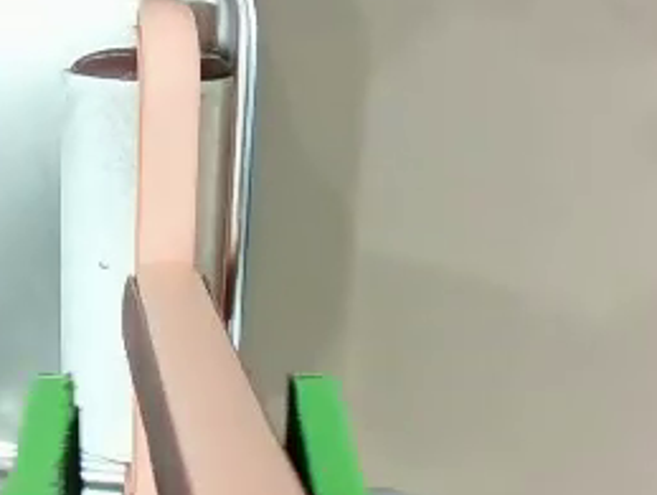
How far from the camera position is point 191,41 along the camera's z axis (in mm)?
170

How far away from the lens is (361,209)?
0.260 metres

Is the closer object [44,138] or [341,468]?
[341,468]

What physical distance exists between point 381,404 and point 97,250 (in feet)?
0.356

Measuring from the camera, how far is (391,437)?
0.281 metres

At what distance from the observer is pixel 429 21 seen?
0.246 metres

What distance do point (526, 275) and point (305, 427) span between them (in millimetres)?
146

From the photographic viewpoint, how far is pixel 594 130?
0.254m

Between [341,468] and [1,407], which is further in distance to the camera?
[1,407]

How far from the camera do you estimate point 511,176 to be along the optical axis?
258mm

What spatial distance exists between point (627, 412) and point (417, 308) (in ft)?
0.255

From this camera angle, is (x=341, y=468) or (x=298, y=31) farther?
(x=298, y=31)

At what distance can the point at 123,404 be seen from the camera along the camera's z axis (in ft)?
0.730

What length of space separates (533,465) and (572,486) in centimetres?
1.6

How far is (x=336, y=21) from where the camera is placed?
246mm

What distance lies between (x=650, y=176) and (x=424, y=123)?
69mm

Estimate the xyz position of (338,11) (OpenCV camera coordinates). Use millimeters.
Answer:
(4, -64, 245)

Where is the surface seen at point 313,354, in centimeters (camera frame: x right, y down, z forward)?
(-0.4, 3.2, 27.3)

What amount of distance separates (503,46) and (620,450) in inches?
5.23

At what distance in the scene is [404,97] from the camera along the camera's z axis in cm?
25.2

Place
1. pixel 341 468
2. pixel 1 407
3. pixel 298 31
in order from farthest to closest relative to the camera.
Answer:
pixel 1 407
pixel 298 31
pixel 341 468

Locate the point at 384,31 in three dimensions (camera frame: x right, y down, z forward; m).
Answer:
(0.016, -0.059, 0.247)

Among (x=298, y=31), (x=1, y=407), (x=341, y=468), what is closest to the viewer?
(x=341, y=468)
